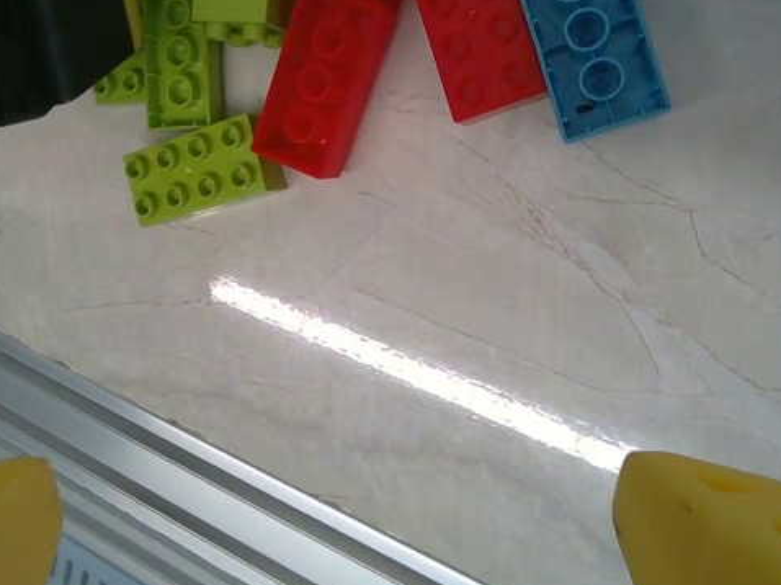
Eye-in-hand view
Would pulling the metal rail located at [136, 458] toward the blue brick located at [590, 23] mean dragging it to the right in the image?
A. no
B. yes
B. yes
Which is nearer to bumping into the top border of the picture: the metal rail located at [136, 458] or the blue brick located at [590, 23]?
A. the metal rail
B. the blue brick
B. the blue brick
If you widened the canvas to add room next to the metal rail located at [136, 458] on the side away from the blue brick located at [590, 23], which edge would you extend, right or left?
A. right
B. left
B. left
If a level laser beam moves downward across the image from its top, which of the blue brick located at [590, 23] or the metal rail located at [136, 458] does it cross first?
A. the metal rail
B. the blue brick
B. the blue brick
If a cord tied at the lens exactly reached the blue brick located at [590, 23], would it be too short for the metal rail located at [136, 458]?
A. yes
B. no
A. yes
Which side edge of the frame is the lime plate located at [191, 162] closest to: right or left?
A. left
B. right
A. left
